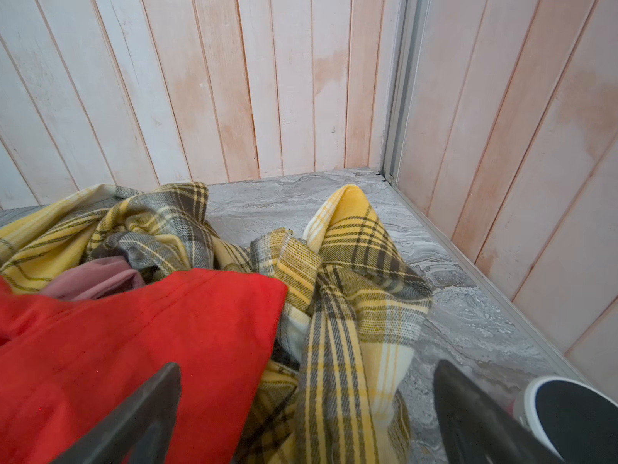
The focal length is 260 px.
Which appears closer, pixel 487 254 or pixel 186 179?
pixel 487 254

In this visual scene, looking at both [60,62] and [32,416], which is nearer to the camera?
[32,416]

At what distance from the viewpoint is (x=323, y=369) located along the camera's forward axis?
140mm

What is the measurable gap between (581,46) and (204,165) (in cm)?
53.8

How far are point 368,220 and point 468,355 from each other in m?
0.147

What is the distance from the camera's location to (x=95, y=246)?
0.228 m

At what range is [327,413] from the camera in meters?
0.125

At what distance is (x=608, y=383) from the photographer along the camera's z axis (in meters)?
0.250

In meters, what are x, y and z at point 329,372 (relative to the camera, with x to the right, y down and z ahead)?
(0.011, 0.068, 0.136)

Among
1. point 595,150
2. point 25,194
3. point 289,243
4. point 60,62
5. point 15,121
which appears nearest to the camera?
point 289,243

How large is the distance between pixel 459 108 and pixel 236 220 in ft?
1.226

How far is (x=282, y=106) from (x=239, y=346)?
1.467 feet

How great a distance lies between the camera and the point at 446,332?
0.253 meters

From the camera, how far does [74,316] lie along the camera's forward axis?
11.6cm

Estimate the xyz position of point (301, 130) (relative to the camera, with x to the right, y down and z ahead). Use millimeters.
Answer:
(-17, -190, 515)

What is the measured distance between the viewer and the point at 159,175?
509 mm

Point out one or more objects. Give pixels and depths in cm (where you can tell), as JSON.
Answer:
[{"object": "yellow plaid cloth", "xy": [346, 321], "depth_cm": 15.7}, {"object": "red cloth", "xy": [133, 341]}, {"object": "cup", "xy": [586, 422], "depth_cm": 14.8}]

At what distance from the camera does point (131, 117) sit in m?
0.451
